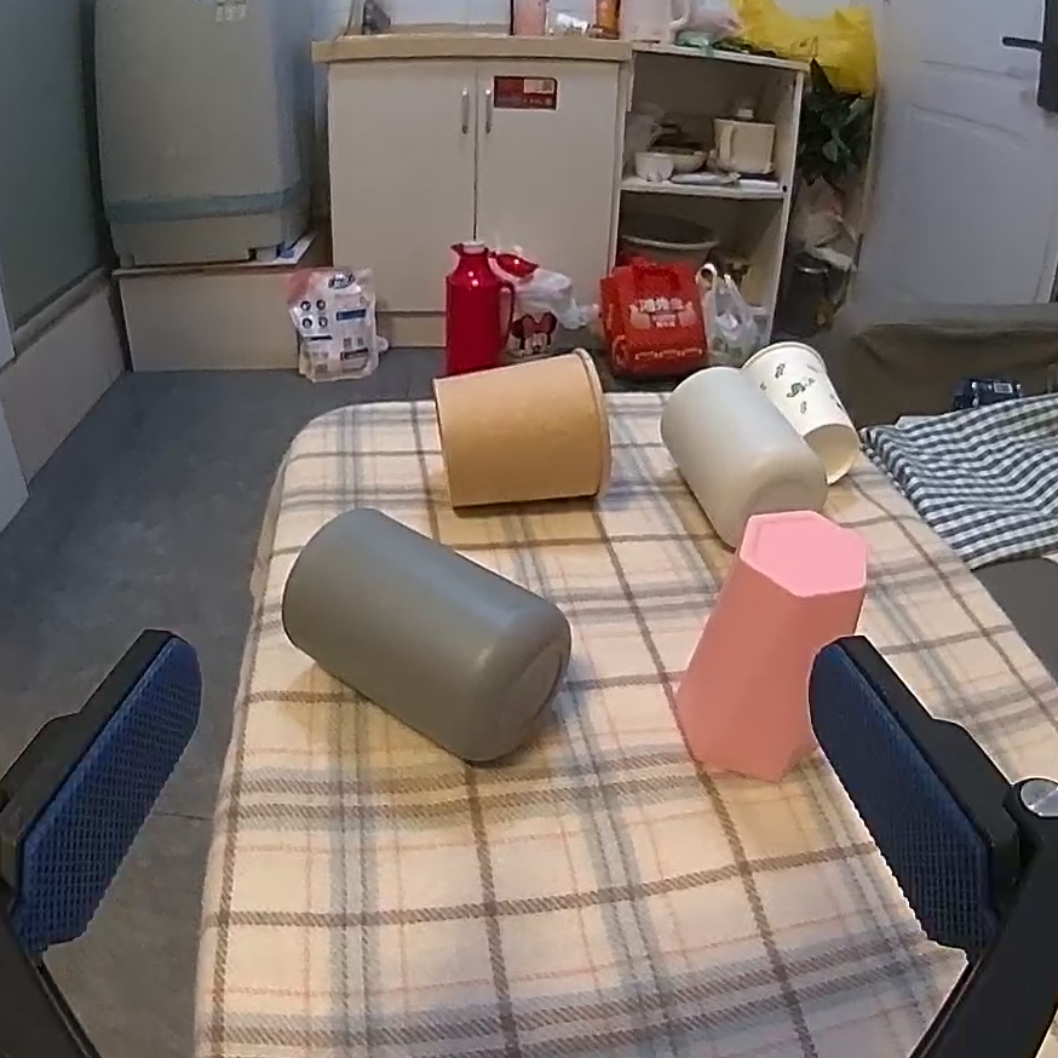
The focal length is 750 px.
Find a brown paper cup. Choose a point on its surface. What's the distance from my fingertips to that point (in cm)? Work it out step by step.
Where the fingertips would meet: pixel (500, 622), depth ≈ 13.1 cm
Brown paper cup: pixel (522, 426), depth ≈ 39.9 cm
Forward = object depth − fingertip depth = 39.9 − 13.1 = 26.8 cm
Right of the fingertips ≈ 1.1 cm
Down from the fingertips ≈ -3.6 cm
Distance = √(forward² + right² + down²) = √(26.8² + 1.1² + (-3.6)²) = 27.1 cm
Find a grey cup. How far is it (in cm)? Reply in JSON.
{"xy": [425, 650], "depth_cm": 26.0}
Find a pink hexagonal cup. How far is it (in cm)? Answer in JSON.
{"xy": [768, 644], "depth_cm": 24.4}
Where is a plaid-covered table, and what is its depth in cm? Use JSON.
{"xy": [556, 908], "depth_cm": 22.1}
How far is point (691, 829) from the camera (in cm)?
24.9
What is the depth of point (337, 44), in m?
1.558
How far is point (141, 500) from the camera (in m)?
1.313
